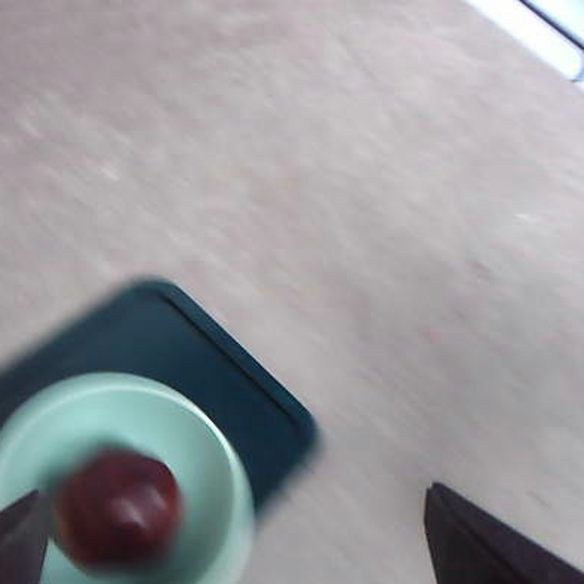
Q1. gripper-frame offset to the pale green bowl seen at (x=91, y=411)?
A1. Left 3.2 inches, down 3.5 inches, forward 8.7 inches

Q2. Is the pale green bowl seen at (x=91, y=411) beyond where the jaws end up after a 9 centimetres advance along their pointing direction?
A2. Yes

